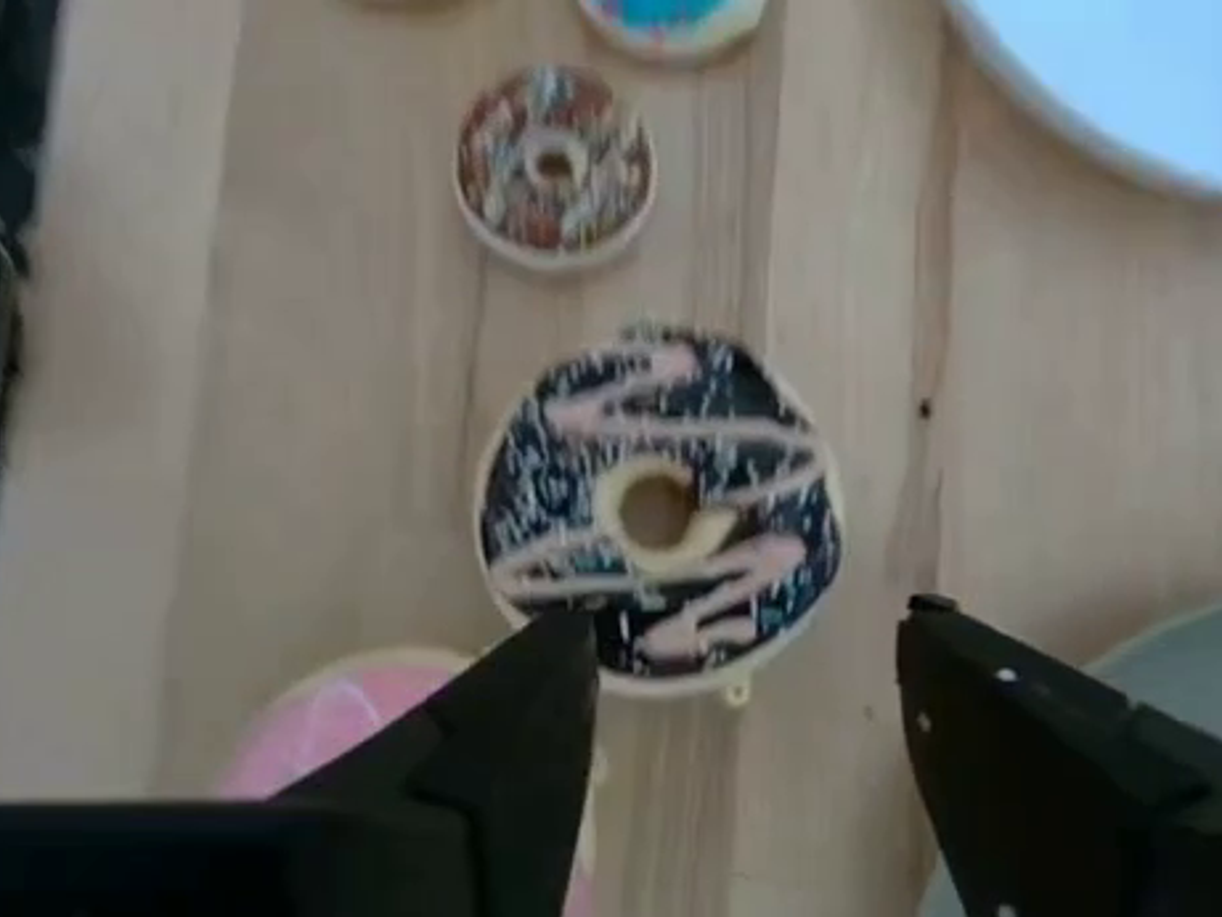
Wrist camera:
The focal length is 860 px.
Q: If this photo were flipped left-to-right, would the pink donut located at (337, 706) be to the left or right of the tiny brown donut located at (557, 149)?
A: Right.
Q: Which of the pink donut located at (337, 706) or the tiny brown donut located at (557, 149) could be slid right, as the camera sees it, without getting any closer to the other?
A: The tiny brown donut.
